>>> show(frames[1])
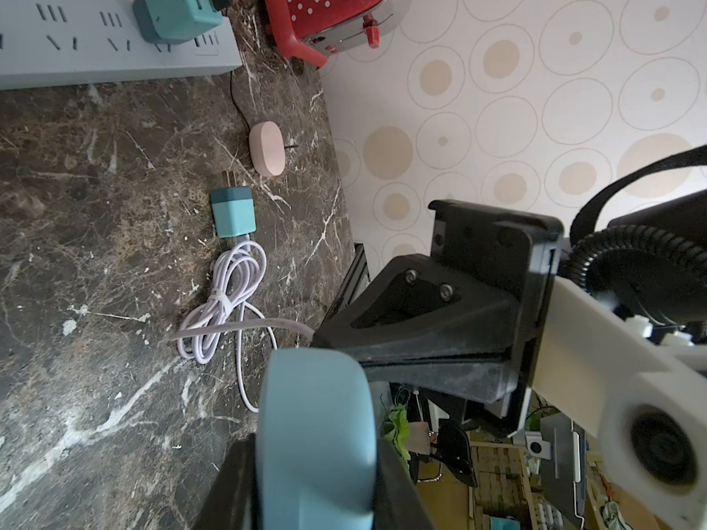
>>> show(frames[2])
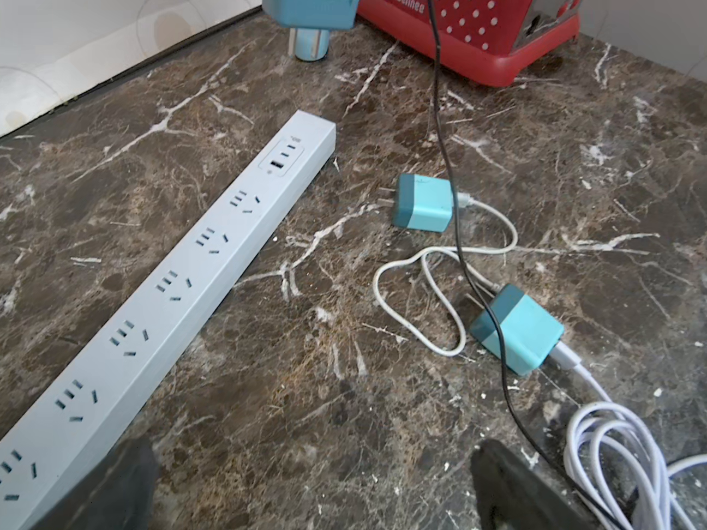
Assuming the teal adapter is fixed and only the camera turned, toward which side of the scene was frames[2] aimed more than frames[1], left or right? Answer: Left.
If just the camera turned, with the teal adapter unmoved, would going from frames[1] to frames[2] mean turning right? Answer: No.
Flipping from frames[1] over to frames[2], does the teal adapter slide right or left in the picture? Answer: Right.
